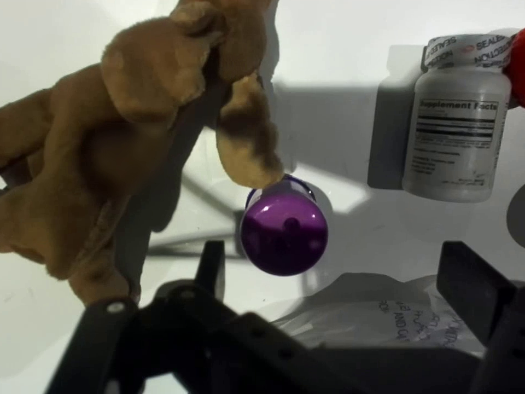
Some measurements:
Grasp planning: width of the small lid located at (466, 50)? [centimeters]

1.5 centimeters

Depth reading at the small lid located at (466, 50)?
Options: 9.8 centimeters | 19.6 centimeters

19.6 centimeters

